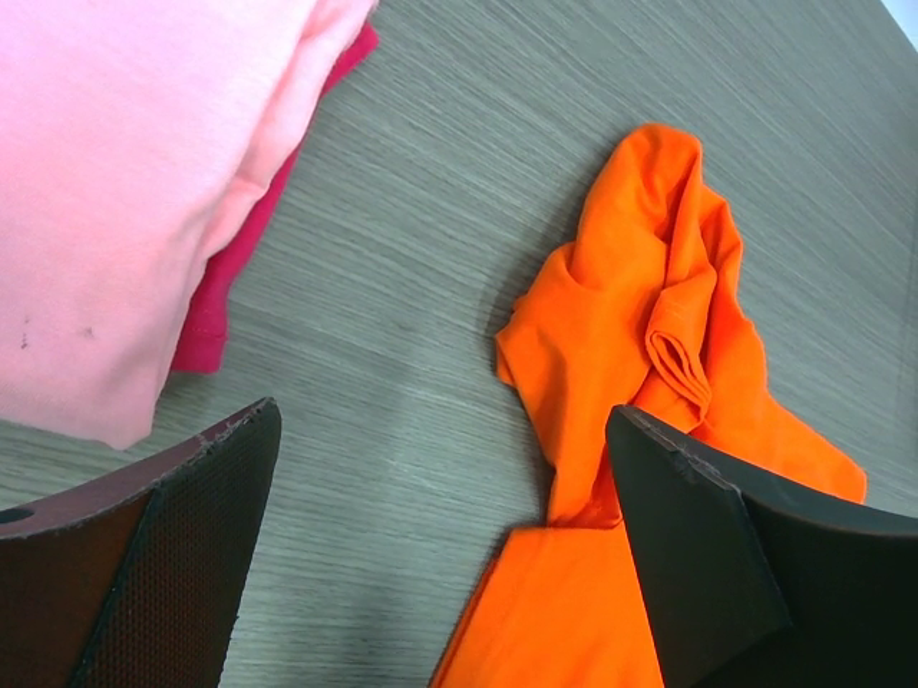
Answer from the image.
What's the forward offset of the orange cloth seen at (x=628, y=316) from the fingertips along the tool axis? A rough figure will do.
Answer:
10 centimetres
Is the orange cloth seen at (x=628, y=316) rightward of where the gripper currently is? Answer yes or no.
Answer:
Yes
